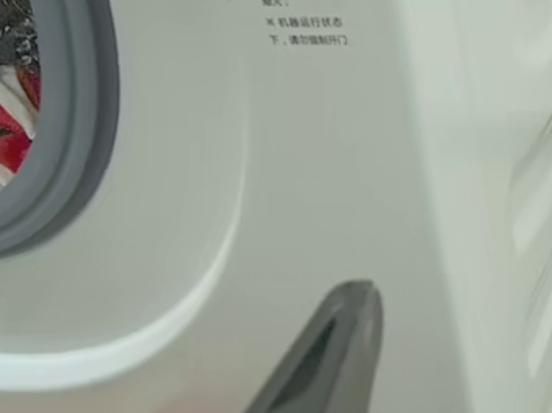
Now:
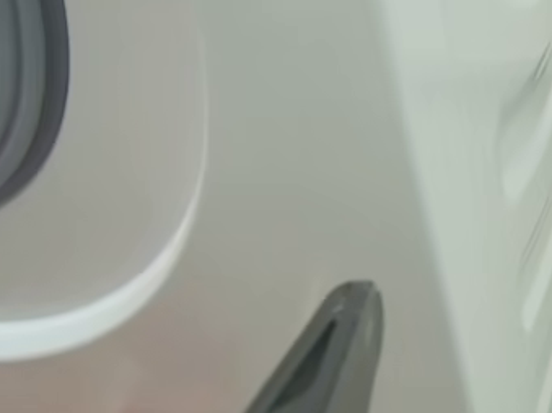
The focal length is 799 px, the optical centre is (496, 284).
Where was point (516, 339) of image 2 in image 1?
[522, 381]
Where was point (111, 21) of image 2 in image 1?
[160, 79]
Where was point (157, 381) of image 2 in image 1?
out of view
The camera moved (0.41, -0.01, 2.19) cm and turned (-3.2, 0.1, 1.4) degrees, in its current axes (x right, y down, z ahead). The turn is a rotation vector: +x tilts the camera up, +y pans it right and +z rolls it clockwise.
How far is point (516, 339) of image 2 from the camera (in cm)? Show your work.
Match in image 1: (522, 381)
Lens distortion: small
With the camera's turn undone = (522, 381) rotated by (3.2, -0.1, -1.4) degrees = (522, 335)
Parallax in x = 522 - 516 = 6 px, too small to triangulate
Depth by eye ≈ 46.0 cm
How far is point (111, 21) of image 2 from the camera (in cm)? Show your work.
Match in image 1: (160, 79)
Lens distortion: small
With the camera's turn undone = (160, 79) rotated by (3.2, -0.1, -1.4) degrees = (147, 39)
Parallax in x = 147 - 111 = 36 px
Pixels from centre = 147 - 496 = -349 px
Depth = (focal length * move right - pixels from centre * move ahead) / parallax = (799 * 0.41 - (-349) * 2.19) / 36 = (327.59 - (-764.31)) / 36 = 1091.9 / 36 = 30.3 cm
